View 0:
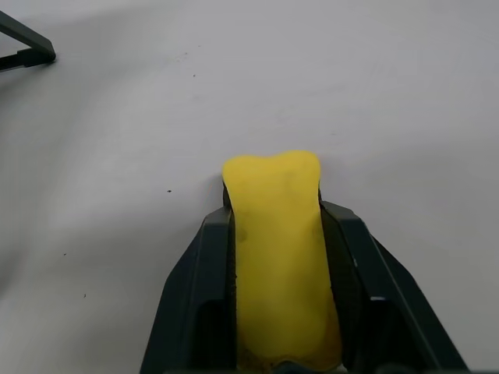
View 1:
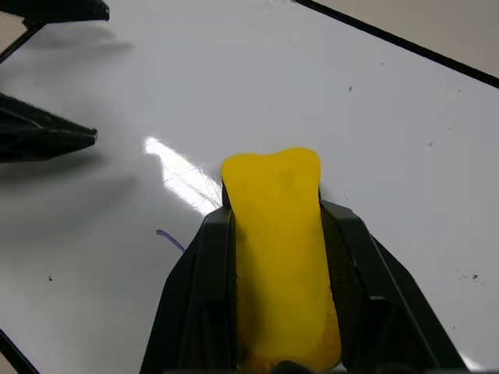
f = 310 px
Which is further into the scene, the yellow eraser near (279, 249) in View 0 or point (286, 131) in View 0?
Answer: point (286, 131) in View 0
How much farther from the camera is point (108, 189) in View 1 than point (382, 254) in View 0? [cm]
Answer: 5.9 centimetres
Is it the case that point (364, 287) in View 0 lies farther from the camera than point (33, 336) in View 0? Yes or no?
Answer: no
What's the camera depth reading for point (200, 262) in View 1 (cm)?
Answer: 6.9 centimetres
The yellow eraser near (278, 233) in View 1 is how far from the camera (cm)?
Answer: 9.1 centimetres
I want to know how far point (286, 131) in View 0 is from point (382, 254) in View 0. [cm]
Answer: 7.6 centimetres
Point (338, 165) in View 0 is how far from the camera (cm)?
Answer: 12.2 centimetres
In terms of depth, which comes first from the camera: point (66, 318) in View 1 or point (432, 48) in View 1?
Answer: point (66, 318) in View 1
